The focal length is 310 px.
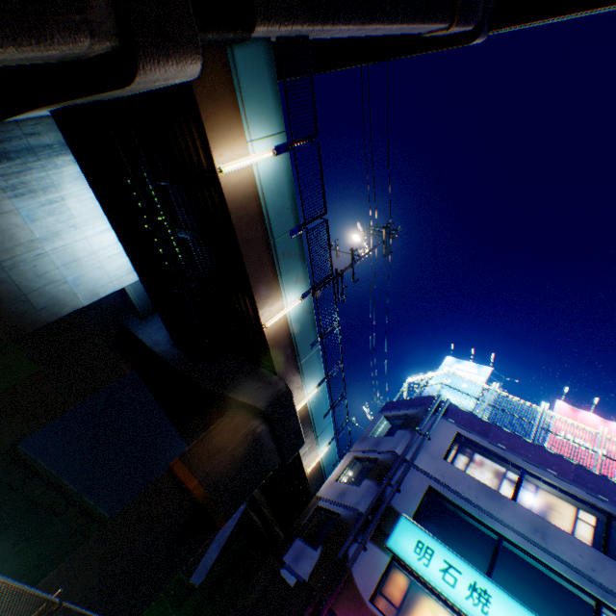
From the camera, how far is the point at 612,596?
956 cm

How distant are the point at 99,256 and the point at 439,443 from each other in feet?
58.2

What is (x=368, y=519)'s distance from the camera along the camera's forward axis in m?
12.1

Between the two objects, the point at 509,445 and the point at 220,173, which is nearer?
the point at 220,173

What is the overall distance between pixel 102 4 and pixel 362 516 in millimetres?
15527

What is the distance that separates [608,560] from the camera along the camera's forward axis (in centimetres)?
1022

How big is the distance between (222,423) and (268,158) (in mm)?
9005

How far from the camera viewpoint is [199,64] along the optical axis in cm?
601

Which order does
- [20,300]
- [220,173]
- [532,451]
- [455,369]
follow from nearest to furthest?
[220,173] → [20,300] → [532,451] → [455,369]

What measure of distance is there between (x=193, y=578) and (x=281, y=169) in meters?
43.4

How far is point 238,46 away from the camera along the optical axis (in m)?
7.11

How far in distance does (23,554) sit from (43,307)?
15.7 meters

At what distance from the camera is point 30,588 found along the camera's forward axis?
4.95 meters

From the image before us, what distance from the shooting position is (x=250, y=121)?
26.0ft

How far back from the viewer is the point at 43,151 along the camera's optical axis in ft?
38.1

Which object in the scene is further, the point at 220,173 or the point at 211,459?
the point at 211,459

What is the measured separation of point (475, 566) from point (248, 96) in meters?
16.7

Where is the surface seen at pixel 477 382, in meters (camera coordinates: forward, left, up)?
(16.61, -9.16, -4.02)

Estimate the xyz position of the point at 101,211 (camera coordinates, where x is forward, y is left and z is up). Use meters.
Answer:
(13.56, 9.09, 4.26)

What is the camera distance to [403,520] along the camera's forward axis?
38.9 ft

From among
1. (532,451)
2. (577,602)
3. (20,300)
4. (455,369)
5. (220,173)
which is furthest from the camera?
(455,369)

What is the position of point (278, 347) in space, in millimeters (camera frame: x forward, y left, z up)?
(11641, 1109, -1510)
